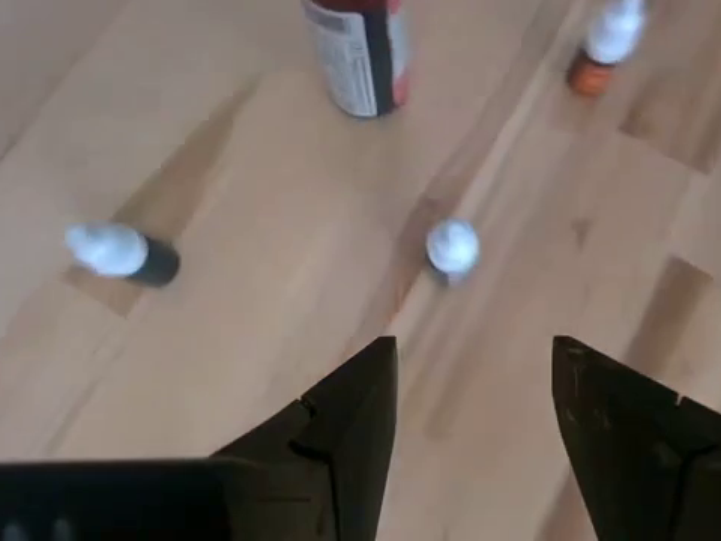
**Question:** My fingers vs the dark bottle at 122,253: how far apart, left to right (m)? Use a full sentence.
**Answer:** The arm's lateral step to align the jaws with the dark bottle at 122,253 is 0.116 metres left.

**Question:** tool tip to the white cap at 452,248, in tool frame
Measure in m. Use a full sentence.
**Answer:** The fingertips will meet the white cap at 452,248 after a gripper-frame move of 0.003 metres left, 0.003 metres up and 0.067 metres forward.

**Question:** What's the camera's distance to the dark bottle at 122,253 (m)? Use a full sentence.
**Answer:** The z-distance from the camera to the dark bottle at 122,253 is 0.164 metres.

